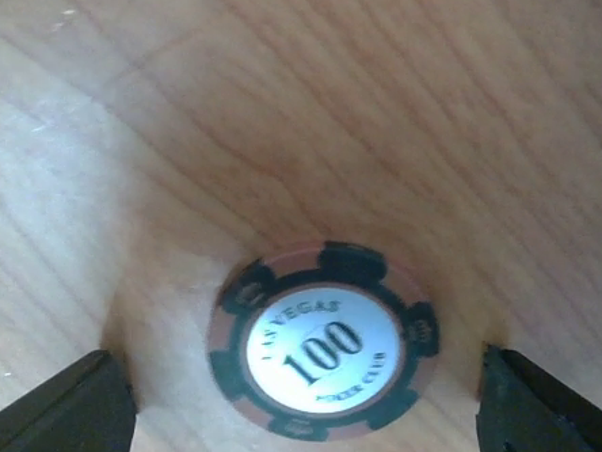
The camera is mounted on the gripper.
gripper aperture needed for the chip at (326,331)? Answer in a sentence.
To fit around the chip at (326,331), the fingers should spread 40mm.
